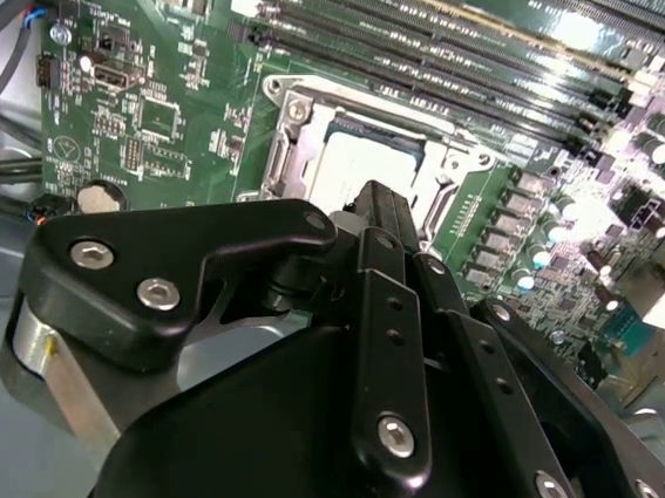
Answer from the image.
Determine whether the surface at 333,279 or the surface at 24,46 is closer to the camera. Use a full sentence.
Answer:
Comparing the surface at 333,279 with the surface at 24,46, the nearer to the camera is the surface at 333,279.
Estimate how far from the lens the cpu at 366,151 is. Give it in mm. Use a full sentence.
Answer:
The photo places the cpu at 366,151 at a depth of 197mm.
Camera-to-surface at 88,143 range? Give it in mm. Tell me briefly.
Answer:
From the lens, the surface at 88,143 is about 214mm away.
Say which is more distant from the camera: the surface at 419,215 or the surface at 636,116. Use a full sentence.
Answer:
Of the surface at 419,215 and the surface at 636,116, the more remote from the camera is the surface at 419,215.
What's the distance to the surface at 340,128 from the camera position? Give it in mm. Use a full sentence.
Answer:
The z-distance from the camera to the surface at 340,128 is 194mm.
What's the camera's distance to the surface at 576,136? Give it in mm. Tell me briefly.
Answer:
The surface at 576,136 lies at roughly 188mm from the camera.
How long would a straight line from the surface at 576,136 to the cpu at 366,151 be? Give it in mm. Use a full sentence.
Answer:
In the real scene, the surface at 576,136 and the cpu at 366,151 are separated by 87mm, point to point.
